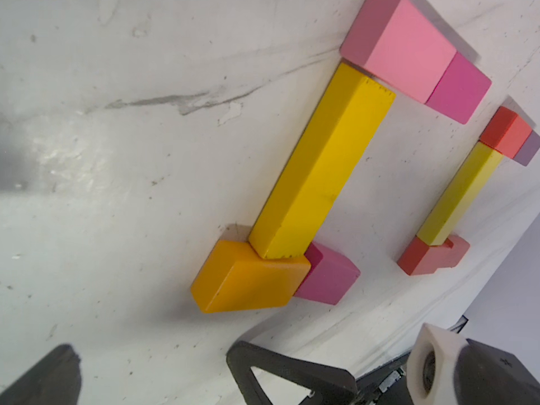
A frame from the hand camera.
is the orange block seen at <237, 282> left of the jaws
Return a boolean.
true

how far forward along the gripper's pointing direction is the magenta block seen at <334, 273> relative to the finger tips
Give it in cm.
11.1 centimeters.

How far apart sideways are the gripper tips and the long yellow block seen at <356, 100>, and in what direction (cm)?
Around 3.5 centimeters to the right.

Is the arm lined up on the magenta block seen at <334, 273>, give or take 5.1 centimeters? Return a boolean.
false

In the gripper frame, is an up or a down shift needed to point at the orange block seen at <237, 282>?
Move down.

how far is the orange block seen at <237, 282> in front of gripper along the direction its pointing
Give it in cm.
I'd say 6.8 centimeters.

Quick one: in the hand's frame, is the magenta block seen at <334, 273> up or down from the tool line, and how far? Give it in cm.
You'd move 7.7 centimeters down.

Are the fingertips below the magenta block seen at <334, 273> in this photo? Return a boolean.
True.

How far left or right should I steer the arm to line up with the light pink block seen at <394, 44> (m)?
0.049 meters to the right or so.

